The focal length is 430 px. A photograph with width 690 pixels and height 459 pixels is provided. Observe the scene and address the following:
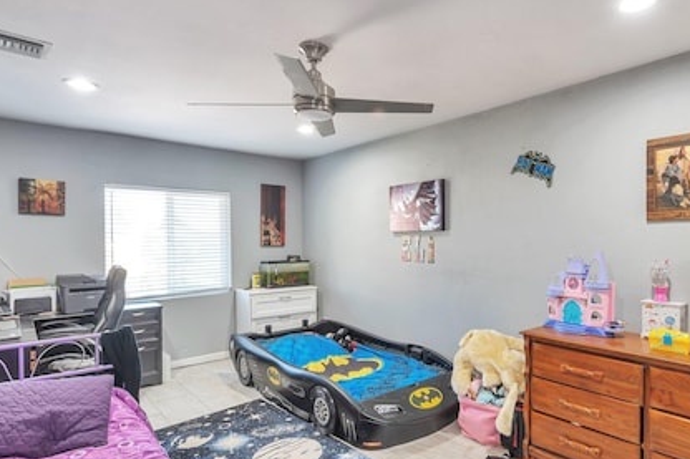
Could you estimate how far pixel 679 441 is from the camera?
6.07 ft

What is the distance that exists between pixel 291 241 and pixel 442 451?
376 centimetres

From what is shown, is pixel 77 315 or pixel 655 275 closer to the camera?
pixel 655 275

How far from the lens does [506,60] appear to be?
2535mm

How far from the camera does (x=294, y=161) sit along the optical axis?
603 cm

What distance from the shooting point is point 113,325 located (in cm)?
356

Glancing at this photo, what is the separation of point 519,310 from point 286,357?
2.18 m

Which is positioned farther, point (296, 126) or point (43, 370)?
point (296, 126)

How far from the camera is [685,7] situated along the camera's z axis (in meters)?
1.81

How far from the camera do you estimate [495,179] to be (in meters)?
3.49

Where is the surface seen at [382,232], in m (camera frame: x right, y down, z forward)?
(0.45, 0.04, 4.72)

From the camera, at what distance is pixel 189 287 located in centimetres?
535

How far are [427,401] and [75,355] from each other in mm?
2589

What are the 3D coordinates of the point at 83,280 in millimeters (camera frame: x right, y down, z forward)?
(-2277, 473, 4266)

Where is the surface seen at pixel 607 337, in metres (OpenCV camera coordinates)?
(1.61, 0.66, 2.36)

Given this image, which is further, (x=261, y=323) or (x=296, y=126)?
(x=261, y=323)

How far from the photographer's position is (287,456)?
2855mm

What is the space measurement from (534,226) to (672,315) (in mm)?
1167

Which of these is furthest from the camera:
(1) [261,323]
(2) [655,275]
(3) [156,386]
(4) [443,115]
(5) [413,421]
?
(1) [261,323]

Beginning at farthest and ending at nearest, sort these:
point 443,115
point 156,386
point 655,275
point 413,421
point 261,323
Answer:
point 261,323, point 156,386, point 443,115, point 413,421, point 655,275

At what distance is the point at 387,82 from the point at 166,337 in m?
3.81

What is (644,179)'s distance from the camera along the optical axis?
2469 millimetres

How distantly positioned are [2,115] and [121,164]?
0.96 metres
